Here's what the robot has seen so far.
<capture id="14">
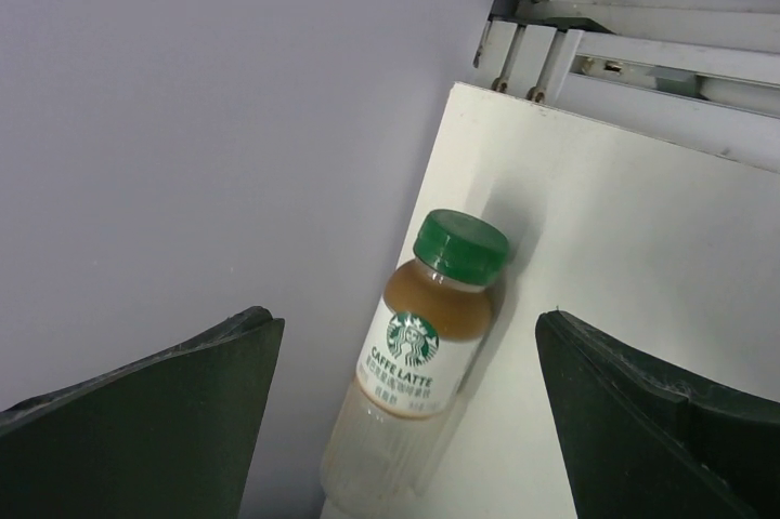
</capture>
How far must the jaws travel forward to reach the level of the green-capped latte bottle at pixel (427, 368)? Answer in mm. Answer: The green-capped latte bottle at pixel (427, 368): 15 millimeters.
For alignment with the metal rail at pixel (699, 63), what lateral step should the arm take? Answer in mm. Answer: For the metal rail at pixel (699, 63): 109 millimeters to the right.
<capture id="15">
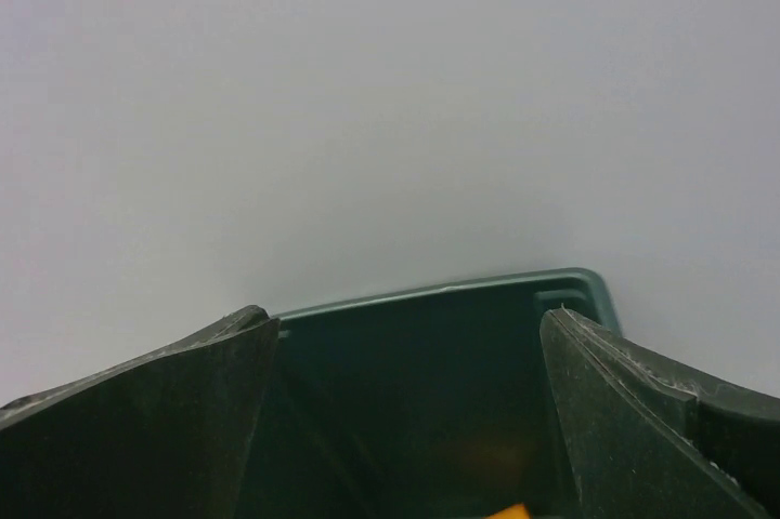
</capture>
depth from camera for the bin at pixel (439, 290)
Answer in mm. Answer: Roughly 383 millimeters.
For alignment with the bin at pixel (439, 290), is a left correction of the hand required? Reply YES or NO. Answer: NO
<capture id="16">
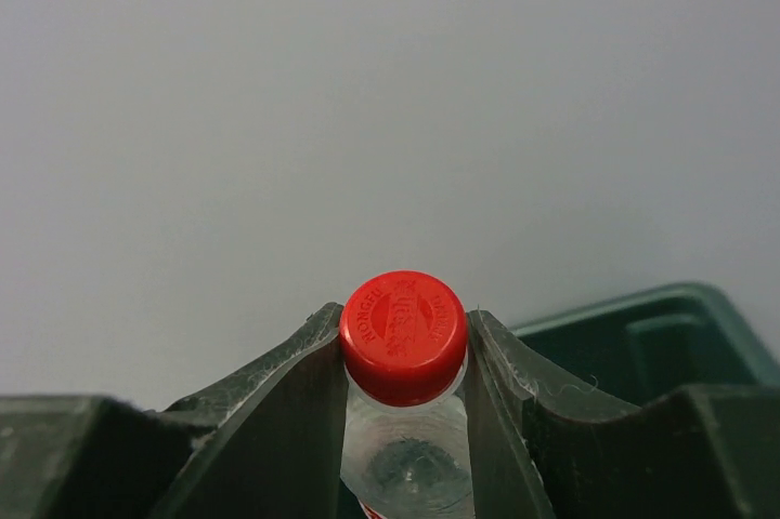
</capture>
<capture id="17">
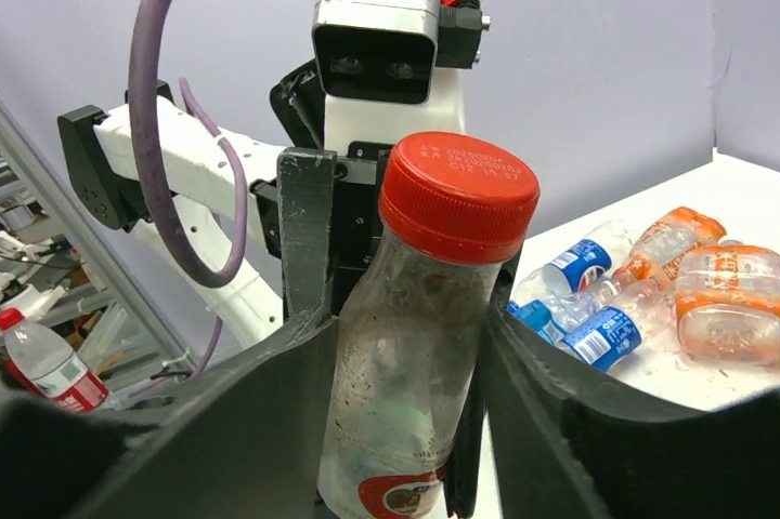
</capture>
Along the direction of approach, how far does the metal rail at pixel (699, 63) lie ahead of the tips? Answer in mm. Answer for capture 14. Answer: 85 millimeters from the fingertips.
